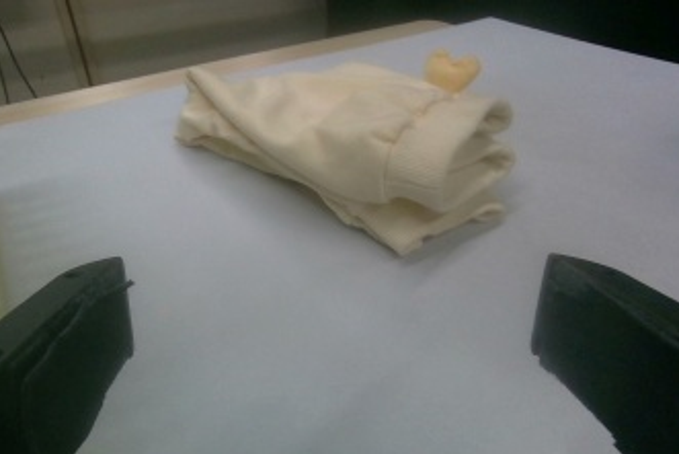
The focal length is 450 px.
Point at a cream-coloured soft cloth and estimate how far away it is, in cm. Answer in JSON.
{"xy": [351, 128], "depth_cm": 22.1}
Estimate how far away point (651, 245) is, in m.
0.239
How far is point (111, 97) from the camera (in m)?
0.434
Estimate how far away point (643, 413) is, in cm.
6.9
